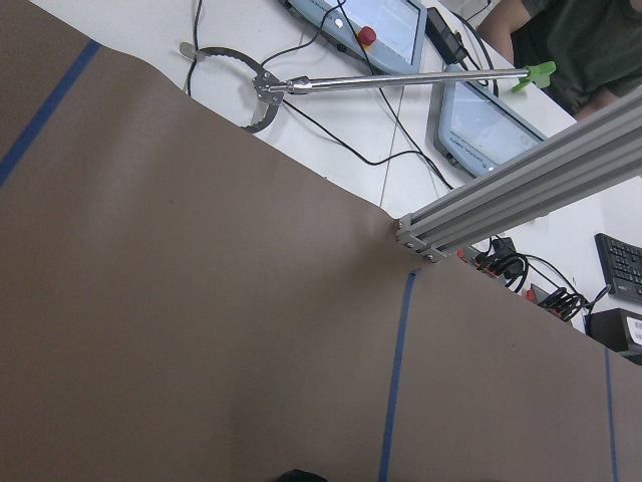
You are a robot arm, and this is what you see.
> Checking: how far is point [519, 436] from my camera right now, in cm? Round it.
56 centimetres
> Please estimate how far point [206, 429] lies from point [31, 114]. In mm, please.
293 millimetres
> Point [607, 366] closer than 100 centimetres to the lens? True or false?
true
